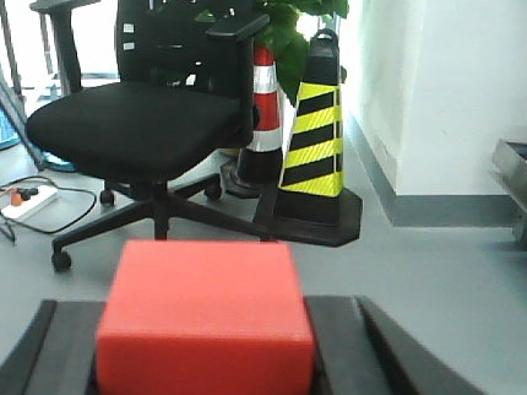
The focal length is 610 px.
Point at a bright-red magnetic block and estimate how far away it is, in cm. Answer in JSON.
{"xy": [206, 344], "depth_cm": 8.1}
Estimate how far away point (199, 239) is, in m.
1.879
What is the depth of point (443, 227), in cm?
183.7
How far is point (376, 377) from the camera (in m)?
0.082
